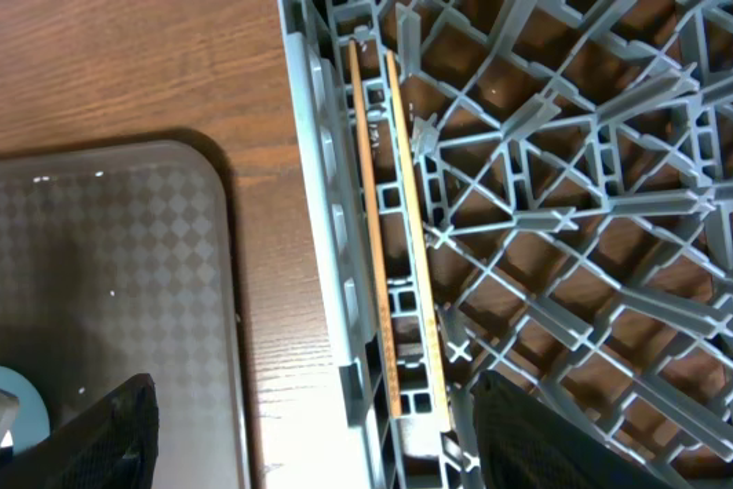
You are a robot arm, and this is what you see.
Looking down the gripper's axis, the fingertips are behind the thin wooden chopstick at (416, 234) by 0.182 meters.
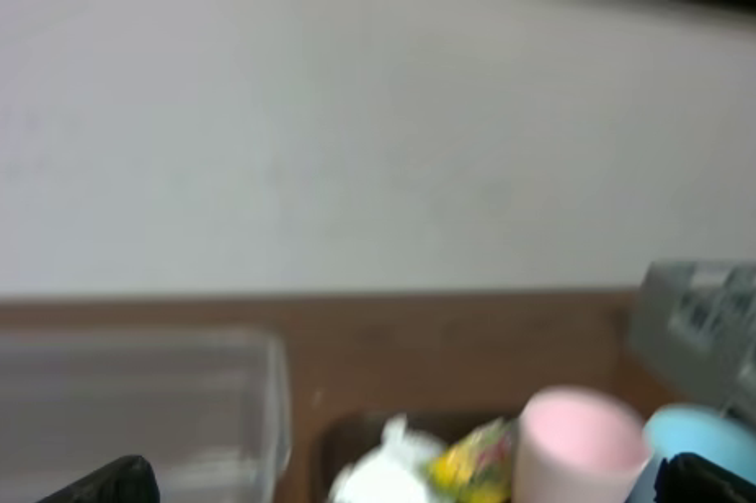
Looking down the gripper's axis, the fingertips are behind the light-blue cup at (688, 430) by 0.204 meters.
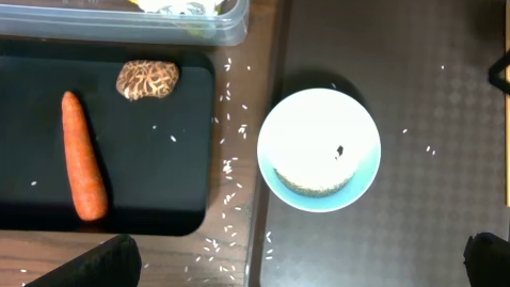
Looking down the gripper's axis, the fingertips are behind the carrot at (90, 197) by 0.207 meters.
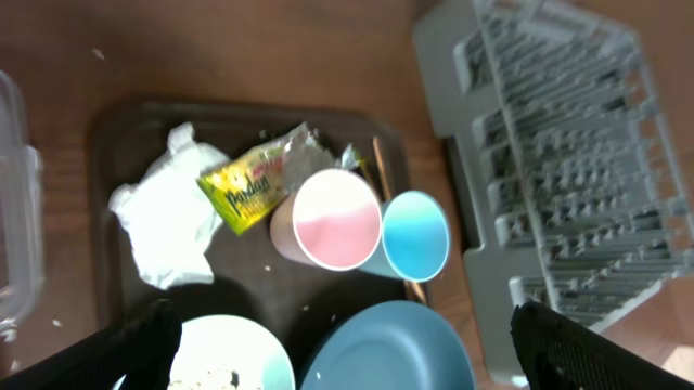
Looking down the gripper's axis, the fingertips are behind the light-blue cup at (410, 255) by 0.200 meters.
